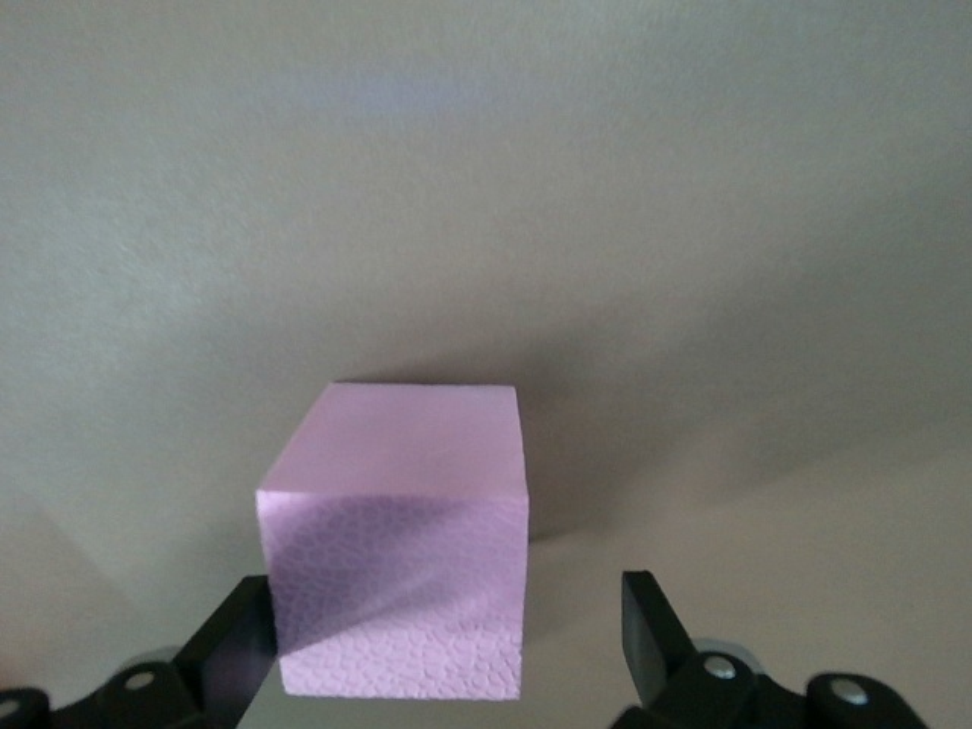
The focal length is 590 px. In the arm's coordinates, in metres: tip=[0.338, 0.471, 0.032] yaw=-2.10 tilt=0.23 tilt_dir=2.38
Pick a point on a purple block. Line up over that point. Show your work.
Purple block: at (392, 508)
Going straight down, the gripper lands at: (451, 580)
Error right in the image ≈ -0.008 m
Error up in the image ≈ 0.040 m
Image right, in the arm's axes = (cos(yaw), sin(yaw)) = (cos(-2.10), sin(-2.10)) = (-0.505, -0.863)
Image up, in the arm's axes = (-sin(yaw), cos(yaw)) = (0.863, -0.505)
Move = error right * image right + error up * image up = -0.008 * (-0.505, -0.863) + 0.040 * (0.863, -0.505) = (0.039, -0.013) m
Target = tip + move = (0.338, 0.471) + (0.039, -0.013) = (0.377, 0.458) m
Distance to move = sqrt(0.039^2 + (-0.013)^2) = 0.041 m
Already lined up (within 0.02 m)? 0.041 >= 0.02, so no
